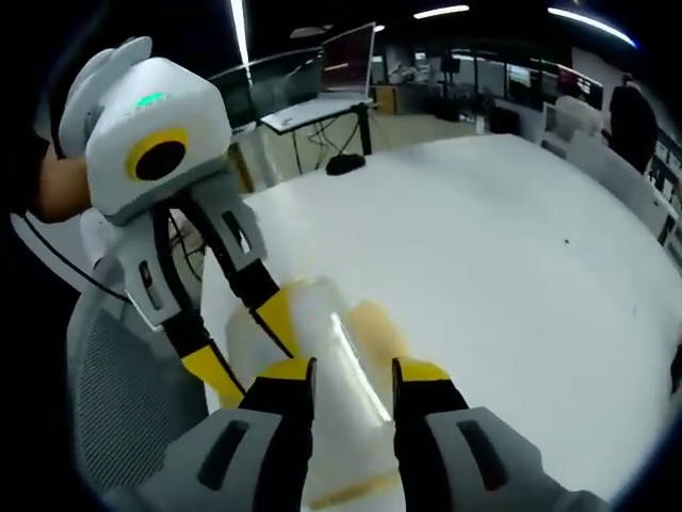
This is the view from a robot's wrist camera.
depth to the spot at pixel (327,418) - 16.9 cm
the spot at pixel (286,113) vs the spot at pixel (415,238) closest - the spot at pixel (415,238)
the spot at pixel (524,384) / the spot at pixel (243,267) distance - 26.7 cm
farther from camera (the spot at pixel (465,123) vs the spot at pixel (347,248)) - the spot at pixel (465,123)
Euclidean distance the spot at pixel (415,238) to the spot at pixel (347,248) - 9.7 cm
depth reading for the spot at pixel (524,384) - 14.8 cm
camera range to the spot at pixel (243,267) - 12.0 cm
